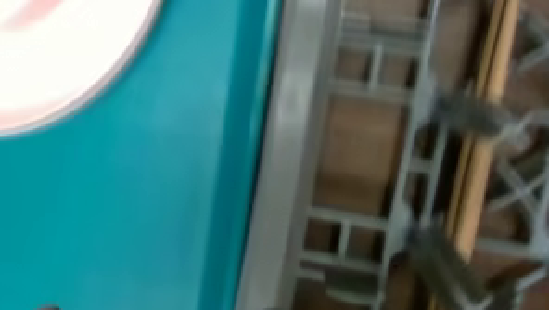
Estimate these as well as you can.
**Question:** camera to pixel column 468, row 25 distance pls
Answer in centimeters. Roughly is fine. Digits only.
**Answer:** 26

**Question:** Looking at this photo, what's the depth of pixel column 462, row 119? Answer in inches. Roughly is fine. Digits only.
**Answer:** 8

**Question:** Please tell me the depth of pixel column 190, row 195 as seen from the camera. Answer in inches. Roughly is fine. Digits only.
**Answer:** 11

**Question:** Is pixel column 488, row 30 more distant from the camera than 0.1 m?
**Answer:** yes

